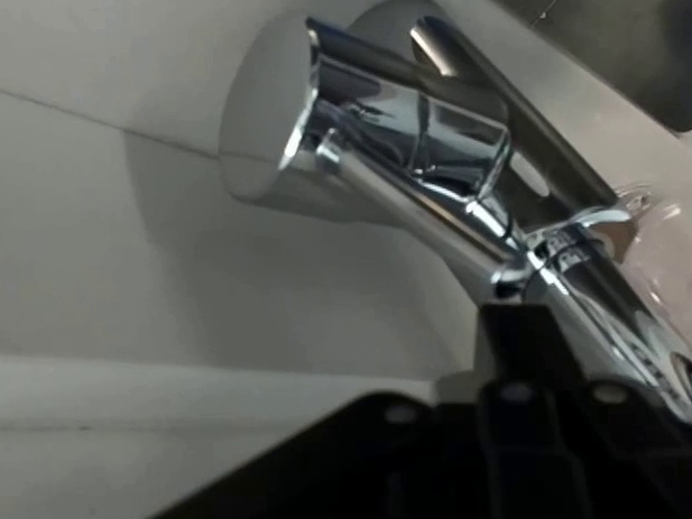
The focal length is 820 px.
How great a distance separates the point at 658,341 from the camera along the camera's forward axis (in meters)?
0.217

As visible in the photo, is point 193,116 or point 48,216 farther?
point 193,116

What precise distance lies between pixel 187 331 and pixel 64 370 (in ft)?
0.129

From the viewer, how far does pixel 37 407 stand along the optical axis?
0.180 m

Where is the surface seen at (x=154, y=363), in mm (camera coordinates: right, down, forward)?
(-45, 25, 194)

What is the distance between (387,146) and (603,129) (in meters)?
0.238

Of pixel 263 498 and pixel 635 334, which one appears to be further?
pixel 635 334

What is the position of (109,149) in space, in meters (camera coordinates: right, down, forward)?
(-0.071, -0.033, 0.251)

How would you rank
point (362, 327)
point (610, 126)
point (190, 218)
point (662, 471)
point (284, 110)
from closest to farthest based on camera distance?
point (662, 471) < point (284, 110) < point (190, 218) < point (362, 327) < point (610, 126)

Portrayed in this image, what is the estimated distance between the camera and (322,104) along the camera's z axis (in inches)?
7.47

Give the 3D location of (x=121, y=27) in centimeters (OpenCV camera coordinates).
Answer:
(-6.4, -6.7, 23.9)

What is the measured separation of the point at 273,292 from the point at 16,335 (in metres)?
0.093

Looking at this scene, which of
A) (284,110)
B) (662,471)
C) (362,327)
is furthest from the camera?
(362,327)

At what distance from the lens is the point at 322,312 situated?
0.263 m

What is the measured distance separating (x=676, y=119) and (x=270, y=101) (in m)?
0.357

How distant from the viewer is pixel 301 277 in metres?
0.270

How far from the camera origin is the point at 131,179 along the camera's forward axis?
0.810 feet

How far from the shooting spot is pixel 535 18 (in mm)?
339

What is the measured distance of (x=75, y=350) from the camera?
180 millimetres

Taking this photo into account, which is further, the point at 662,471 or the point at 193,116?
the point at 193,116

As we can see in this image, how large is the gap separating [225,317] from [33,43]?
0.092m

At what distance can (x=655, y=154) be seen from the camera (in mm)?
455

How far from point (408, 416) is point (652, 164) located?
38.8cm
